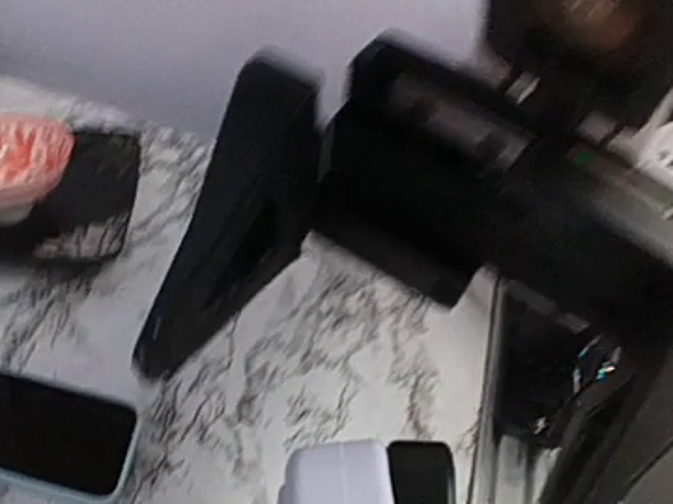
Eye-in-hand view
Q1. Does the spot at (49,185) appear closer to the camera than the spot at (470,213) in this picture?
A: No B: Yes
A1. A

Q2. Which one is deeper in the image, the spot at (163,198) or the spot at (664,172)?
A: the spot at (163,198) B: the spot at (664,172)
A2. A

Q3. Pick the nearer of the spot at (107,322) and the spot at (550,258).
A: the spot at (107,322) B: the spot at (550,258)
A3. B

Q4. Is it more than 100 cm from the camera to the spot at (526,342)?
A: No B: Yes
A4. A

